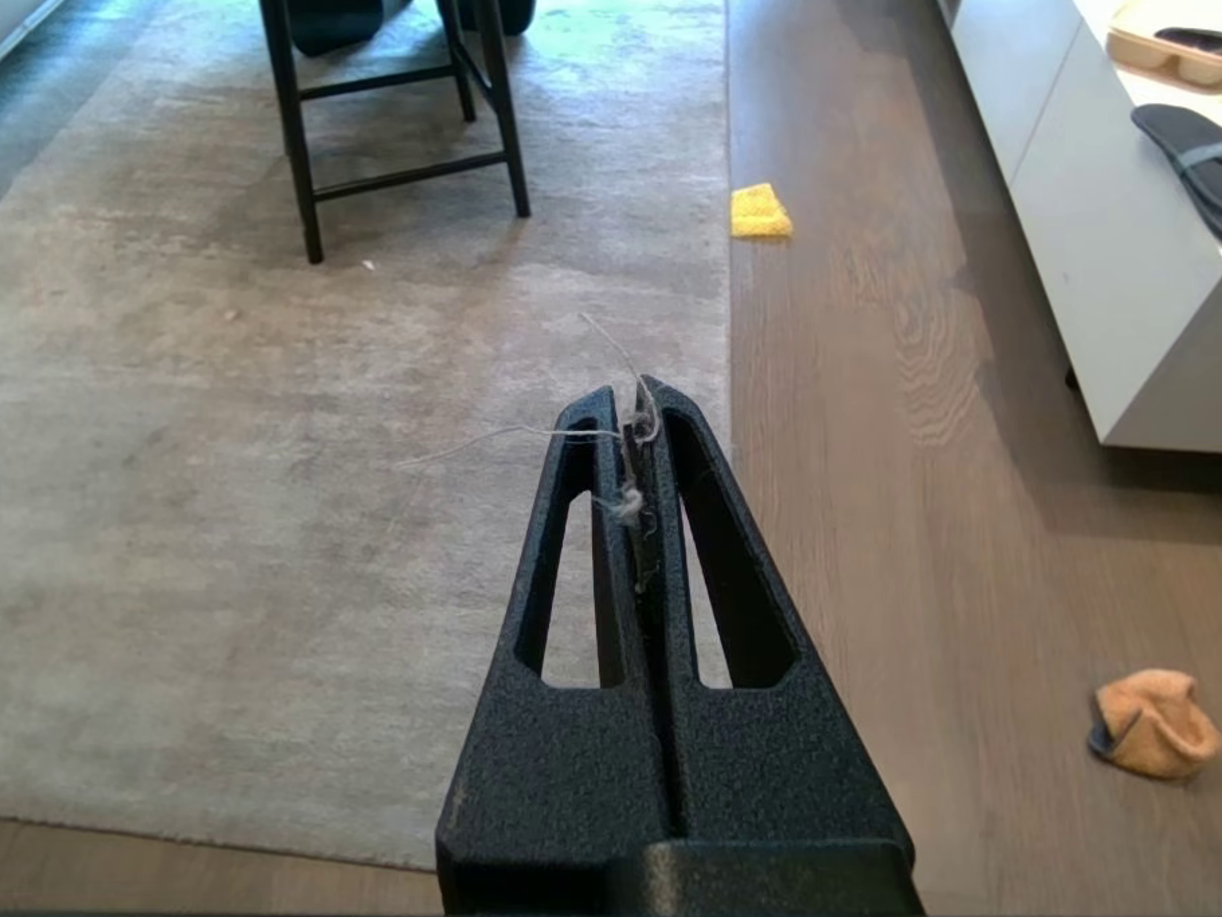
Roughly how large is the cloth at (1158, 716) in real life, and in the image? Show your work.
Real size ≈ 11.9 cm
Edge pixels: (1152, 776), (1163, 670)
Size in the image = √((1163 - 1152)² + (776 - 670)²) = 107 px
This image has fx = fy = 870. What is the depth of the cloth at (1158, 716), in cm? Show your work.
Distance from the camera = focal length · real size / size in the image = 870 · 11.9 / 107 = 96.8 cm
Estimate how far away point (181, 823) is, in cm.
98.4
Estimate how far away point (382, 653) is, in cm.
110.3
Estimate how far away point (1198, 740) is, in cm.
94.7
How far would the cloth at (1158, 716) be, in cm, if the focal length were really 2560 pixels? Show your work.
Distance from the camera = focal length · real size / size in the image = 2560 · 11.9 / 107 = 284.7 cm
